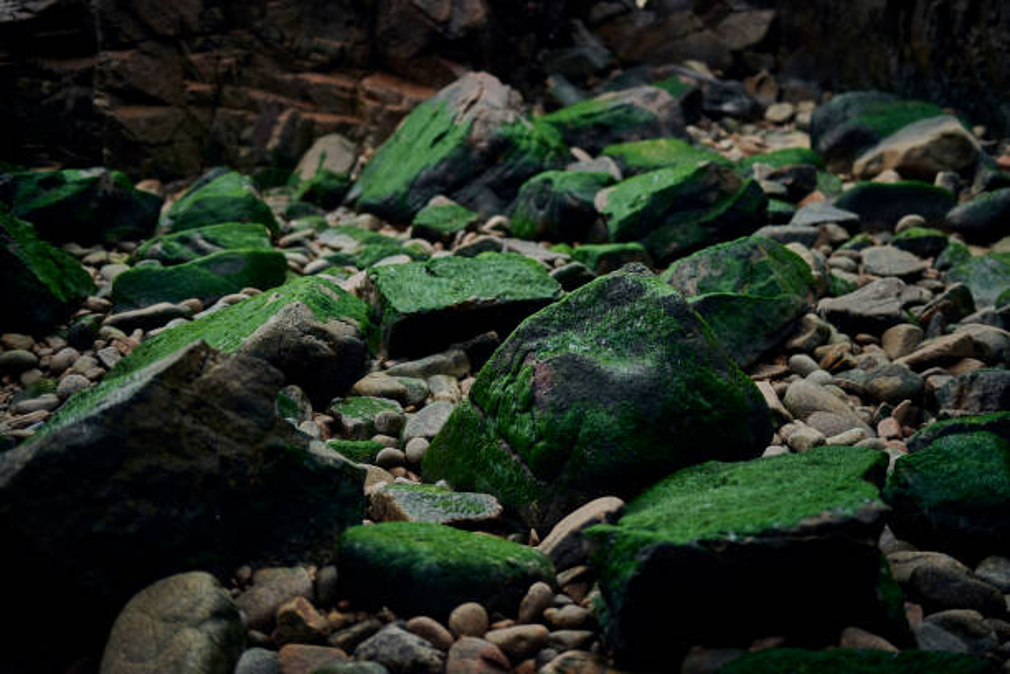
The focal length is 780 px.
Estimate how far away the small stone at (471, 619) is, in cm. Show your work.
Edge pixels: (447, 622), (489, 622)
Real span ≈ 11.6 cm
Span in pixels = 489 − 447 = 42 px
Depth = focal length × real span / span in pixels = 780 × 11.6 / 42 = 215.4 cm
